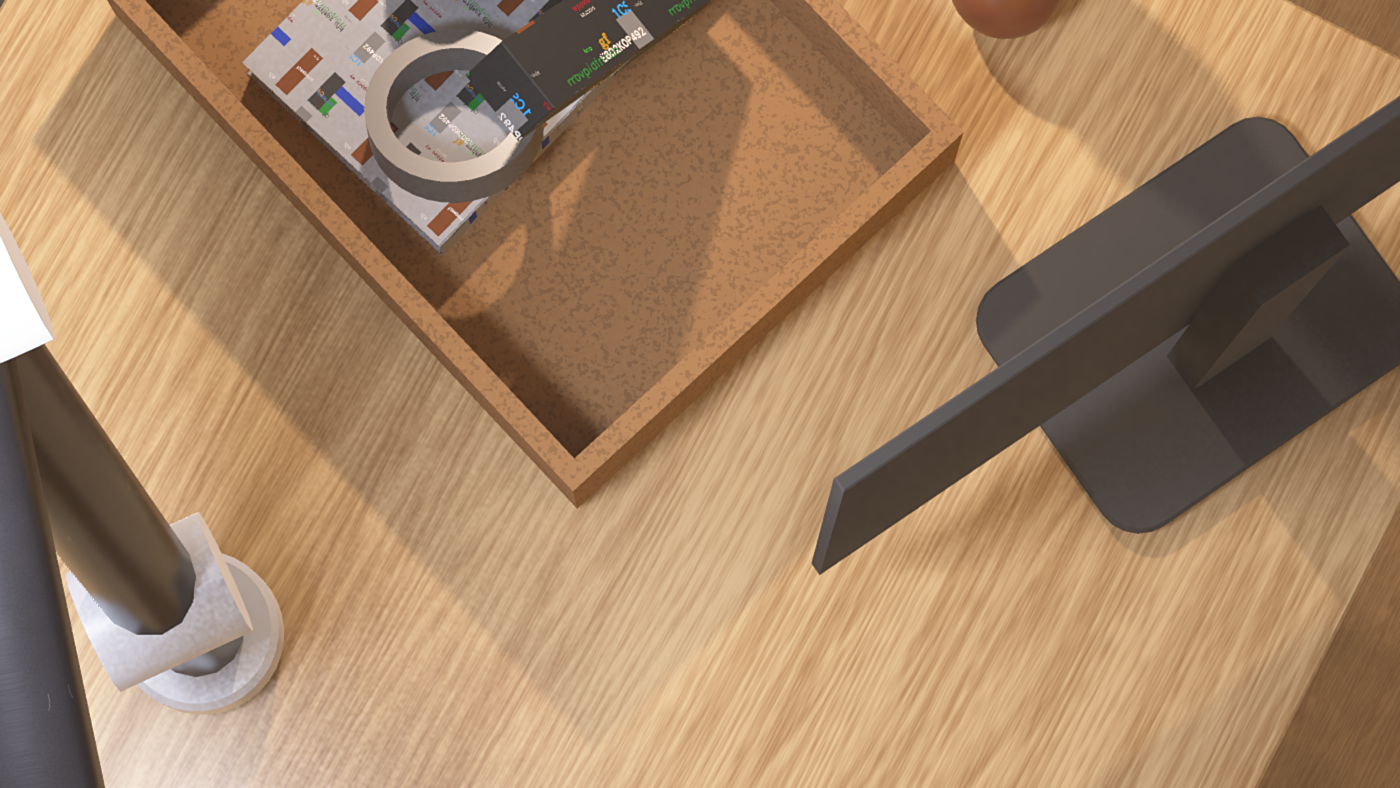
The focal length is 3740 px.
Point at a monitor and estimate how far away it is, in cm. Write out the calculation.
Location: (1194, 375)
Opposite edges: (1049, 247), (1214, 491)
Span in pixels = sqrt((1214 - 1049)**2 + (491 - 247)**2) = 295 px
Actual span ~ 17.0 cm
Depth = focal length * actual span / span in pixels = 3740 * 17.0 / 295 = 215.5 cm
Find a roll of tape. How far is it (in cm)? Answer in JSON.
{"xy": [423, 170], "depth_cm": 210.0}
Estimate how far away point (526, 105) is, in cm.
203.0
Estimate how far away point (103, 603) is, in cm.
188.3
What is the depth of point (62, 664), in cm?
161.4
